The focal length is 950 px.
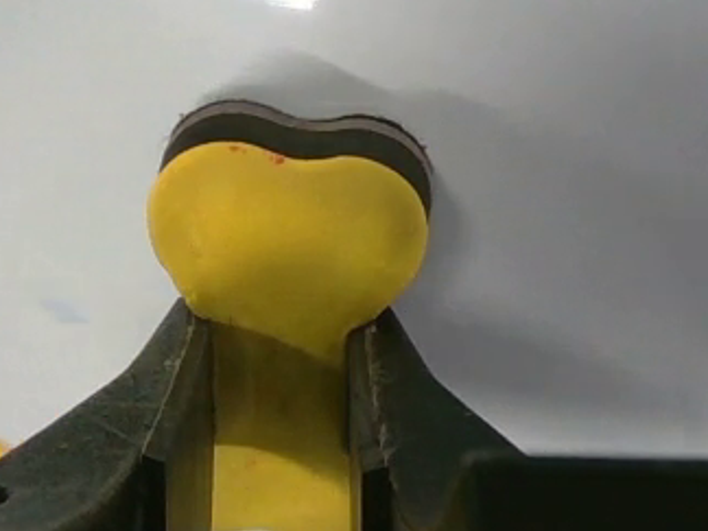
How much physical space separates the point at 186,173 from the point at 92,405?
1.36 inches

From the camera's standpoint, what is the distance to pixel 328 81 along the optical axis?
13.4 cm

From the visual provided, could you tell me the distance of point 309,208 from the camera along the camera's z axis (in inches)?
4.79

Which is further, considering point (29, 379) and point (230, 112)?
point (29, 379)

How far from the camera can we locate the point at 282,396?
137 mm

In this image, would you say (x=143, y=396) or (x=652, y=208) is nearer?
(x=143, y=396)

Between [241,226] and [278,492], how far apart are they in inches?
1.83

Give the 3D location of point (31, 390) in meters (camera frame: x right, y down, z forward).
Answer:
(-0.061, 0.023, 0.180)

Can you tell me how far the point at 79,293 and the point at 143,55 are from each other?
1.89 inches

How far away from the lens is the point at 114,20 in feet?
0.441

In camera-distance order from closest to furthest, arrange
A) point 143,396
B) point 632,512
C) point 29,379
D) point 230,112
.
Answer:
point 632,512 < point 143,396 < point 230,112 < point 29,379

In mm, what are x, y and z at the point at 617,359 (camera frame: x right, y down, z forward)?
(41, 15, 151)

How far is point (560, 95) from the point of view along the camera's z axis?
0.422ft

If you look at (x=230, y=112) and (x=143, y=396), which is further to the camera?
(x=230, y=112)

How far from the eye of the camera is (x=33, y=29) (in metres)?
0.137

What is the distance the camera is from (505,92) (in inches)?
5.11

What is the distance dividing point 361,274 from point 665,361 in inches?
2.15

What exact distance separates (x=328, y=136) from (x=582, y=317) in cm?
5.1

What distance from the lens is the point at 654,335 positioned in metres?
0.147

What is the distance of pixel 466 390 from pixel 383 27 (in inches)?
2.51

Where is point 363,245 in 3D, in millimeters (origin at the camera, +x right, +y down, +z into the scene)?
(1, -3, 124)

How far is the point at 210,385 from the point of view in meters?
0.127

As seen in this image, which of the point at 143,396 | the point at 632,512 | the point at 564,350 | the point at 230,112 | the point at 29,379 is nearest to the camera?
the point at 632,512
